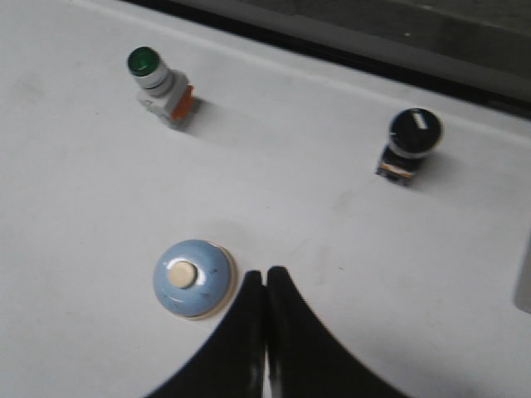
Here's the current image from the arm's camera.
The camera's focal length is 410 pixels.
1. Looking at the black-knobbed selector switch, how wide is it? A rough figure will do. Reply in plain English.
Around 3cm across.
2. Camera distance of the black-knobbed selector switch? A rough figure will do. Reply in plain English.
28cm or so.
